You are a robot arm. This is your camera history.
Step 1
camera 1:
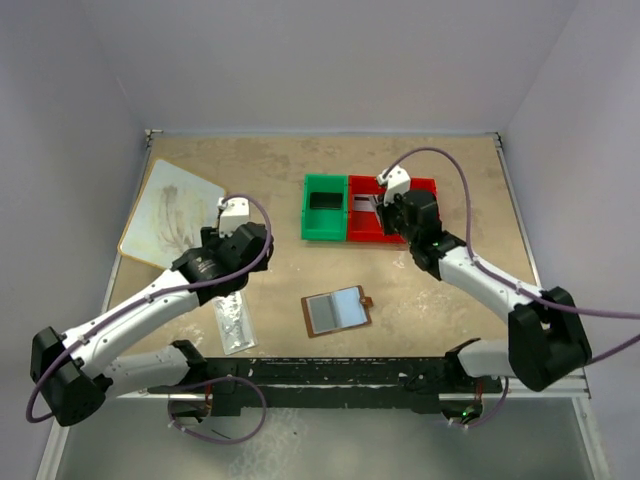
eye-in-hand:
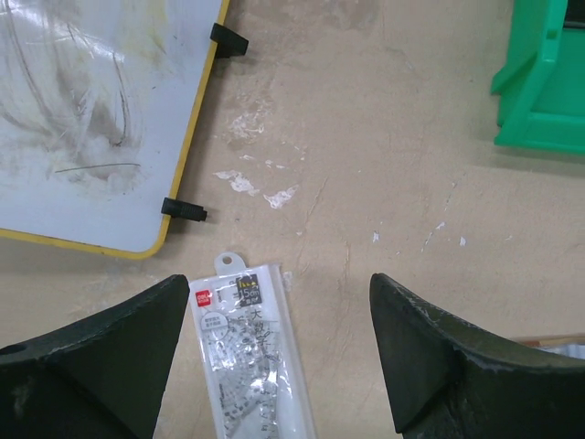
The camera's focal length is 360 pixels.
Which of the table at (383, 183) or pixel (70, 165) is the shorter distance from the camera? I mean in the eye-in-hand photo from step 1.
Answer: pixel (70, 165)
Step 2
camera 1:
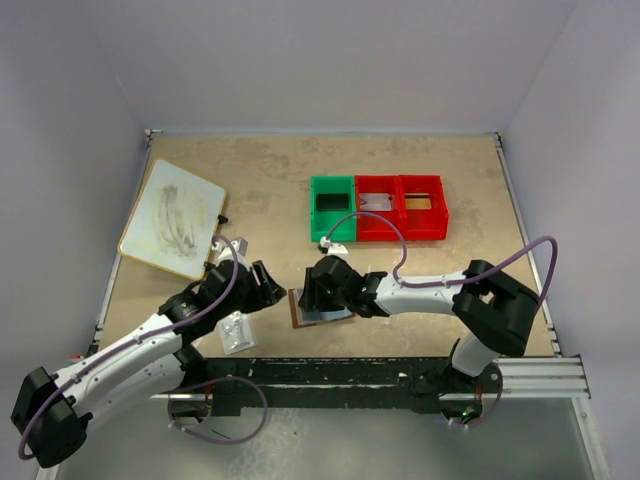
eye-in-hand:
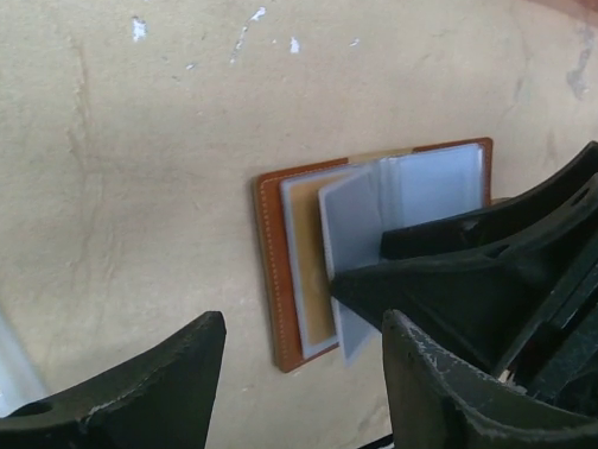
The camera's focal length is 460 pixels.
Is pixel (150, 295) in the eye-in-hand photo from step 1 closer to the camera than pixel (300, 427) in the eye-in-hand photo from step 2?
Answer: Yep
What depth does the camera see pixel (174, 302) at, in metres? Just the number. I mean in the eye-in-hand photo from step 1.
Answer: 0.130
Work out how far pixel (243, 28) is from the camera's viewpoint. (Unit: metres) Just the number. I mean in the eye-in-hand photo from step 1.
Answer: 0.321
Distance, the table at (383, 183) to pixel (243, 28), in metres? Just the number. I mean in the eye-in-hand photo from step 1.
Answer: 0.189
